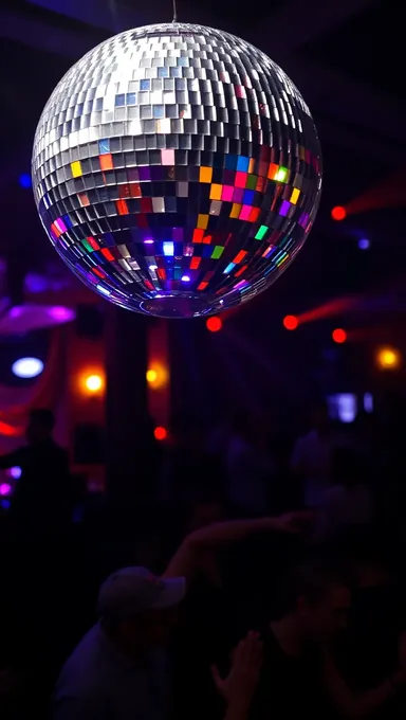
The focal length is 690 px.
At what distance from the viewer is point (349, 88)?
2.92 meters

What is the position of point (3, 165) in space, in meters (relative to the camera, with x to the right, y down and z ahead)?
(-0.94, -0.91, 3.27)

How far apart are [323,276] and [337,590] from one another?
408 cm

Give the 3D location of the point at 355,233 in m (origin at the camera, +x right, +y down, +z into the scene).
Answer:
(1.21, -1.00, 5.52)

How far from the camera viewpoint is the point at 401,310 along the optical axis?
770cm

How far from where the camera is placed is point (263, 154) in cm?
73

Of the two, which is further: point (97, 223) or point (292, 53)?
point (292, 53)

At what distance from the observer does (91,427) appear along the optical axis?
421 centimetres

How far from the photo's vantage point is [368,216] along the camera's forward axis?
5188mm

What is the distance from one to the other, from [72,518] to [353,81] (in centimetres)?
221

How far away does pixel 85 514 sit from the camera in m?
3.53

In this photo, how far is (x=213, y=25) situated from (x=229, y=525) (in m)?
1.82

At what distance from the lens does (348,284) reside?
5957mm

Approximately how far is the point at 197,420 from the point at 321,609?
14.7 ft

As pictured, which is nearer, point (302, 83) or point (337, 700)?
point (337, 700)

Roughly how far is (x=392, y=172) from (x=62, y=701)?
3755 millimetres

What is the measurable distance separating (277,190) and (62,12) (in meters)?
1.76

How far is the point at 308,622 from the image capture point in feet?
6.93

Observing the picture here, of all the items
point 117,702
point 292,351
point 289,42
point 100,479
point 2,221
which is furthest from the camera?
point 292,351

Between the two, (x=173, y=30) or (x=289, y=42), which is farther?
(x=289, y=42)

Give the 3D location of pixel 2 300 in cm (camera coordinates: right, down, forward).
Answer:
(-132, -39, 459)

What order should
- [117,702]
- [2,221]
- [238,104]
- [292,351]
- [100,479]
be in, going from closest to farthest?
1. [238,104]
2. [117,702]
3. [2,221]
4. [100,479]
5. [292,351]

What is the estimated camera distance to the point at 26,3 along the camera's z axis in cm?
230
